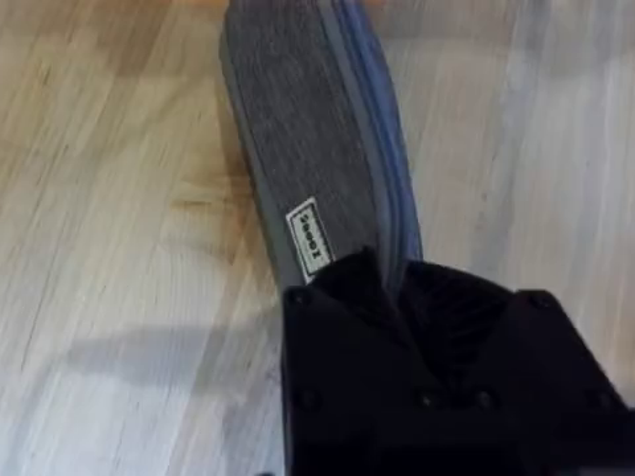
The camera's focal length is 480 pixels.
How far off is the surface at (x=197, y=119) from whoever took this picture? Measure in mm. Estimated at 298 mm.
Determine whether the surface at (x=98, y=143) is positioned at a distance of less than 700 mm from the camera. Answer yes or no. Yes.
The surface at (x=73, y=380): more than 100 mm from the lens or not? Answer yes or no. Yes.
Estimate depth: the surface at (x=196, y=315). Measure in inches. 11 in or so.
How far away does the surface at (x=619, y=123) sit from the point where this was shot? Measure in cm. 35 cm.
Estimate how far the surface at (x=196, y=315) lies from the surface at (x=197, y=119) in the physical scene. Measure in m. Looks like 0.12 m.
